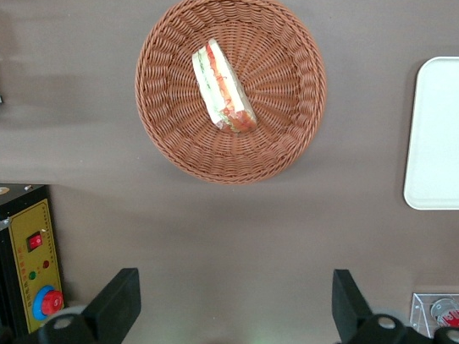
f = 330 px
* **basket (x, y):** (278, 131)
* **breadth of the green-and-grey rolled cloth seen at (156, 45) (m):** Not visible
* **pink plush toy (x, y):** No pink plush toy in this image
